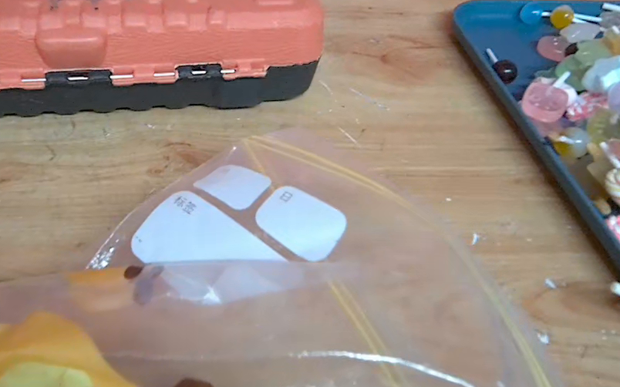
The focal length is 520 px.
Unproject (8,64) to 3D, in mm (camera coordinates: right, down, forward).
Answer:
(-150, -59, 230)

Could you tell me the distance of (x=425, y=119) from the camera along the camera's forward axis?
31.9cm

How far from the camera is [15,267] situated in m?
0.205

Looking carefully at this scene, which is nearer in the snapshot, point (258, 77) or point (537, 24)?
point (258, 77)

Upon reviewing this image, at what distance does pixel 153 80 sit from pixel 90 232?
81mm

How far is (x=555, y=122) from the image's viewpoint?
0.315 metres

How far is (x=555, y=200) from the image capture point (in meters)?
0.293

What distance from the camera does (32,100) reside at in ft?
0.816

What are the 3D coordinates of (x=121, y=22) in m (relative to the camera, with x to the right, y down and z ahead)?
(-0.093, -0.079, 0.237)

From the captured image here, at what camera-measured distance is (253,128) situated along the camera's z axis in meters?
0.286

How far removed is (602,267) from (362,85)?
0.147m

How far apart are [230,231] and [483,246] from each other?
0.119m

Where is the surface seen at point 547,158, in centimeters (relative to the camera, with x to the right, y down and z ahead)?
(11.9, -1.9, 30.0)

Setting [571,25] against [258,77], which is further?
[571,25]

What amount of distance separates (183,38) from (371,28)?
0.174 m

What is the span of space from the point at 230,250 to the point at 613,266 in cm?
17.4

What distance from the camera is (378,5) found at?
0.406m

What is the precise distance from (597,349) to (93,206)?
0.216 metres

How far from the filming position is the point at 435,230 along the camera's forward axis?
0.259 metres

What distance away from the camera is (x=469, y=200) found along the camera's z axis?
0.925 feet
